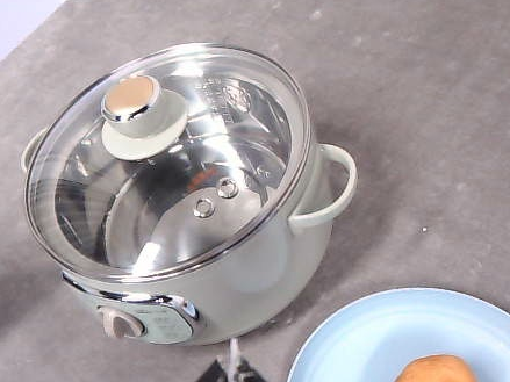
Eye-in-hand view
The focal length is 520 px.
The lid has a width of 23.3 cm.
